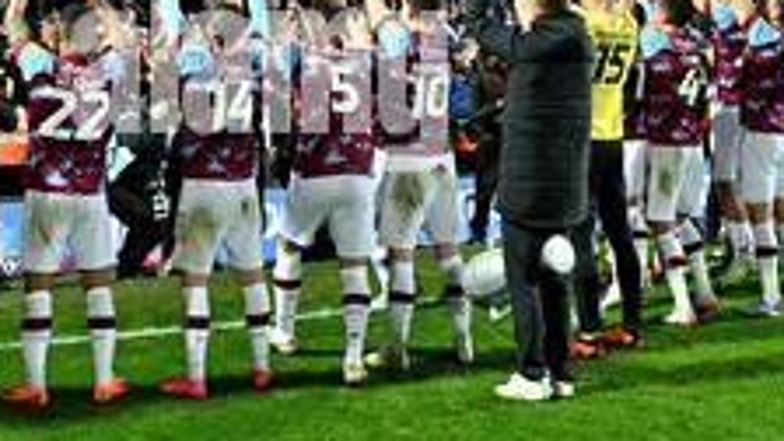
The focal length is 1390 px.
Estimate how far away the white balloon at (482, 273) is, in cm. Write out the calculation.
Endpoints: (490, 248), (490, 299)
True size ≈ 38.8 cm
Apparent size = 299 - 248 = 51 px
Depth = focal length × true size / apparent size = 1390 × 38.8 / 51 = 1057.5 cm
